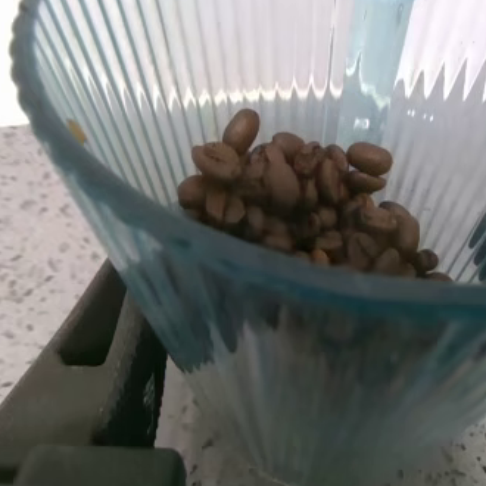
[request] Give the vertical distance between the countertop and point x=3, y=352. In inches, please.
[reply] Its height is 0.0 inches.
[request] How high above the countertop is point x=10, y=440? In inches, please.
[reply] Its height is 3.2 inches.
